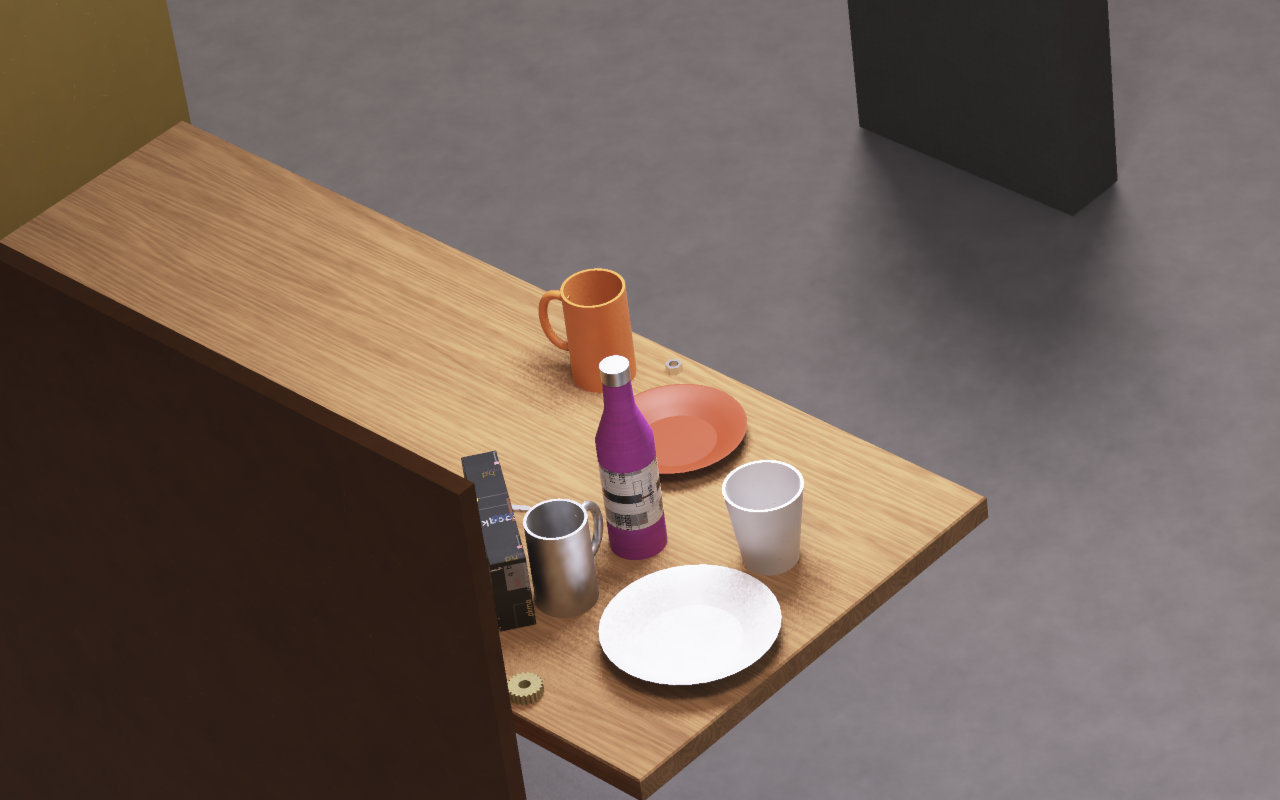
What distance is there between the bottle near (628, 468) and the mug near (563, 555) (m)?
About 0.11 m
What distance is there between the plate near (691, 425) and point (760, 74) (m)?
About 2.23 m
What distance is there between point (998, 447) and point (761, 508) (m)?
About 1.61 m
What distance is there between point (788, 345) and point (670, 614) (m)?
About 1.89 m
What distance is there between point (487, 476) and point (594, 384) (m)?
About 0.27 m
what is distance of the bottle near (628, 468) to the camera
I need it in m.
About 4.77 m
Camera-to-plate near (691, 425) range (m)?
About 5.01 m
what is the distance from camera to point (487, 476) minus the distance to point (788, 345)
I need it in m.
About -1.78 m
